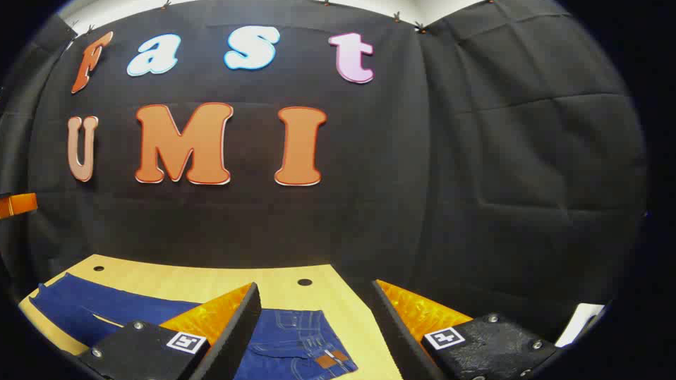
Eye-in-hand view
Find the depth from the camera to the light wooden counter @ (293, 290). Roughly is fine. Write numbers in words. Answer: sixty-three centimetres
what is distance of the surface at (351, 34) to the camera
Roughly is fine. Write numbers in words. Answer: seventy-three centimetres
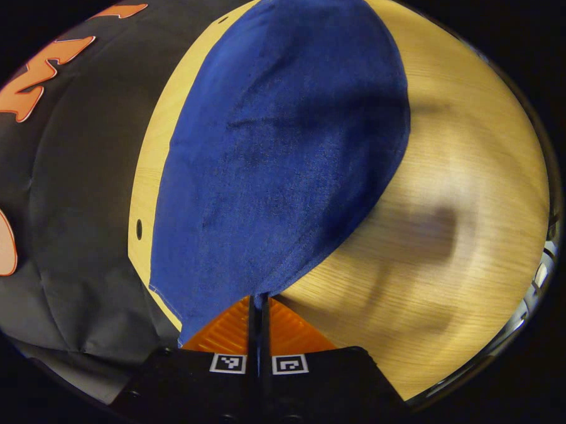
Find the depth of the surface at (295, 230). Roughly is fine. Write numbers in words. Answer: sixteen centimetres
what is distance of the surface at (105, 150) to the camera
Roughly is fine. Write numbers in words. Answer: thirty-eight centimetres
